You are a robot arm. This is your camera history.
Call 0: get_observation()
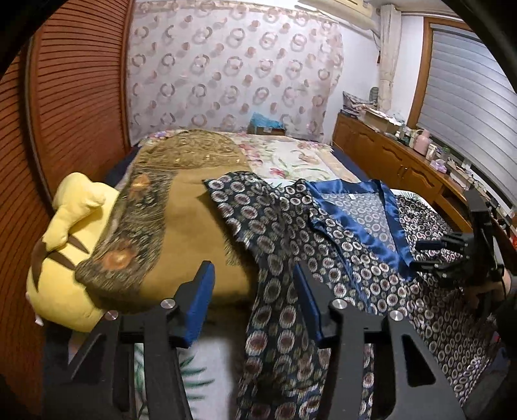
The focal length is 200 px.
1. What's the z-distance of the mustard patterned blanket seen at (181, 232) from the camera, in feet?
0.6 ft
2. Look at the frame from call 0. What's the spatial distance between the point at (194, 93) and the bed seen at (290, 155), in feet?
4.0 ft
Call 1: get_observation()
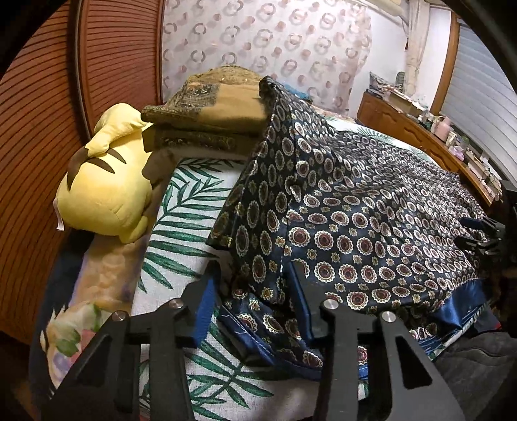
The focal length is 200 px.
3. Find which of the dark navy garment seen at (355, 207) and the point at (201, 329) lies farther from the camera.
The dark navy garment seen at (355, 207)
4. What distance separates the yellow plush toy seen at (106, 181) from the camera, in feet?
1.0 ft
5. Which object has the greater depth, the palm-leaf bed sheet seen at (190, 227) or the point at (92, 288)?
The point at (92, 288)
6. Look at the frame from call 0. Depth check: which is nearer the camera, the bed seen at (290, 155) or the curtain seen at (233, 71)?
The bed
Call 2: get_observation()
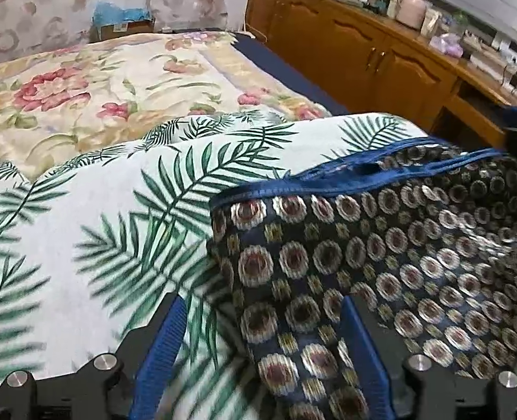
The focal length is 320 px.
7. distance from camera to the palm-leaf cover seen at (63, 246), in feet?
0.5 ft
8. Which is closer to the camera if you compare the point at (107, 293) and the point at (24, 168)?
The point at (107, 293)
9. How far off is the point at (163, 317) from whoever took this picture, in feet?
0.3 ft
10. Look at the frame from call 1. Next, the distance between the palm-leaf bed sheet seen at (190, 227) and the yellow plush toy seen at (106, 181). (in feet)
1.0 ft
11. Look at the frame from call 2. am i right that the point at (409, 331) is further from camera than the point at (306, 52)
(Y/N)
N
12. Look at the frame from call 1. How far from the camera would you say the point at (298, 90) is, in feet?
6.0 ft
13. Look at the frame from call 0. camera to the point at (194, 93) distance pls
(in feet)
5.3 ft
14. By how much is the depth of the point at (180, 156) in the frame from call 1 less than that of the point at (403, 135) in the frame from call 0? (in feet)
4.1 ft
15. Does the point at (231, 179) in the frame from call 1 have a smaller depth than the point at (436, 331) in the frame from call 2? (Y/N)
N
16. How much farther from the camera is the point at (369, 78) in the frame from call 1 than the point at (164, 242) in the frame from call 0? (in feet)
4.8 ft
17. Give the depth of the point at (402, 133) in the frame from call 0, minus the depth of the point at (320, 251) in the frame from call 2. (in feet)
4.3 ft
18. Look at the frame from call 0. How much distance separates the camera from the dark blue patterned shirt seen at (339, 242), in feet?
0.8 ft
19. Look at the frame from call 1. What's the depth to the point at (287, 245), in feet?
0.5 ft
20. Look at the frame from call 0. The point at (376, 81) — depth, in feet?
5.6 ft
